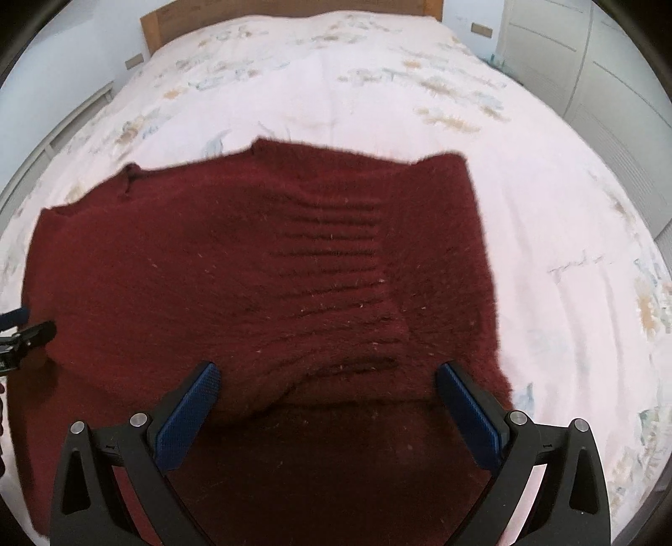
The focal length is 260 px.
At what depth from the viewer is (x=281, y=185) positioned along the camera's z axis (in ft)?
0.552

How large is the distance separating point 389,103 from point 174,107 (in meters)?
0.390

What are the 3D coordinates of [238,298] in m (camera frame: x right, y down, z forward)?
(-0.051, 0.006, 0.138)

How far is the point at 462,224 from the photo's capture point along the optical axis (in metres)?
0.145

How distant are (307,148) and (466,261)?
6.03 inches

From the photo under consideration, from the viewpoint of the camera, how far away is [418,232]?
14.8 centimetres

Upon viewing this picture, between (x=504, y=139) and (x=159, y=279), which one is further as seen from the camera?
(x=504, y=139)

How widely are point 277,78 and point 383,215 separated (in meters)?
0.400

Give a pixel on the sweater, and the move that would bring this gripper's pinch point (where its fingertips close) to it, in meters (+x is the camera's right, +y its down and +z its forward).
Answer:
[261, 273], offset (-0.041, -0.044, 0.015)

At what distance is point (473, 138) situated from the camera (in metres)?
0.230

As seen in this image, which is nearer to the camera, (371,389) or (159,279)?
(371,389)

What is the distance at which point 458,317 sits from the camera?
0.122 metres

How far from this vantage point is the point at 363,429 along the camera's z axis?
10.6 cm

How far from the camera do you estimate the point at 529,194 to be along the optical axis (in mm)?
190

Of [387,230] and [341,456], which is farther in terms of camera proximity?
[387,230]

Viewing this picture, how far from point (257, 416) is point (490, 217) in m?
0.209

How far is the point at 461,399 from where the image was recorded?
87mm

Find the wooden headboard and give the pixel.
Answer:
[285,10]

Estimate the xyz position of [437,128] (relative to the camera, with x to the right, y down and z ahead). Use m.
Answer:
(0.119, -0.179, 0.236)
